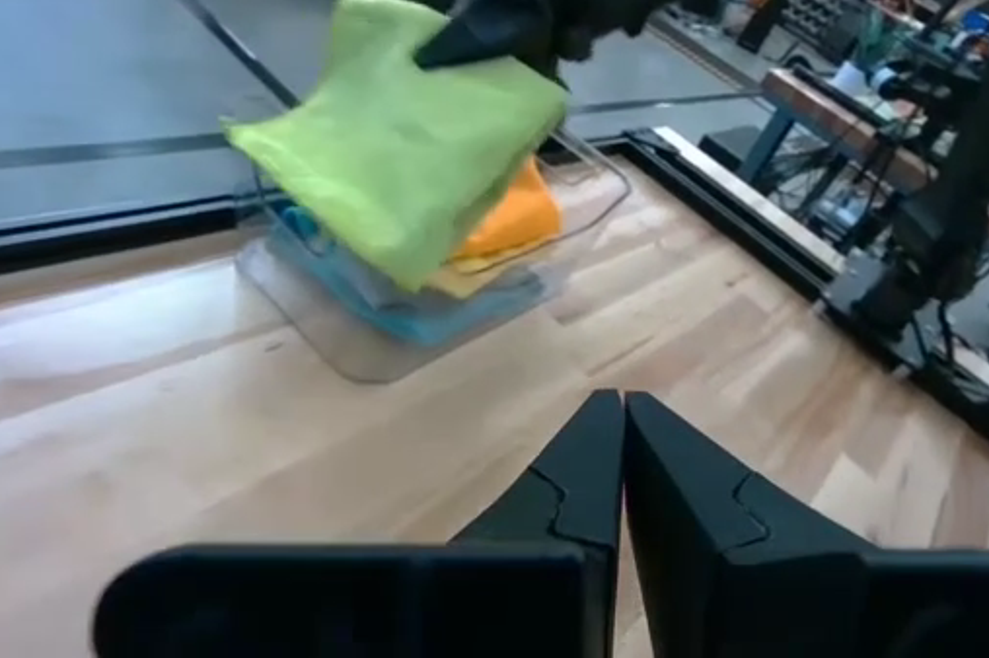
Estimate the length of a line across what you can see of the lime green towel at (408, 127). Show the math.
Actual size ≈ 12.7 cm
Edges: (329, 58), (495, 202)
Size in pixels = √((495 − 329)² + (202 − 58)²) = 220 px
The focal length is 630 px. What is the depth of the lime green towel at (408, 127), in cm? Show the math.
Distance from the camera = focal length × actual size ÷ size in pixels = 630 × 12.7 ÷ 220 = 36.4 cm
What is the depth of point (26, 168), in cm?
161.3
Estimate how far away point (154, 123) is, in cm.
193.8
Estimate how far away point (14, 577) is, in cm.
24.8
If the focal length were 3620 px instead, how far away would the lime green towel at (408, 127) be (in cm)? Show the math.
Distance from the camera = focal length × actual size ÷ size in pixels = 3620 × 12.7 ÷ 220 = 209.0 cm
